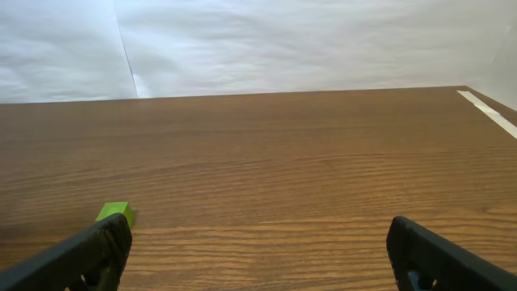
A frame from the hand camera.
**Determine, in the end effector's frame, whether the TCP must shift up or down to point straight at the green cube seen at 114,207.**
down

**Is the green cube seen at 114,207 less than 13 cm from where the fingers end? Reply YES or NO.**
NO

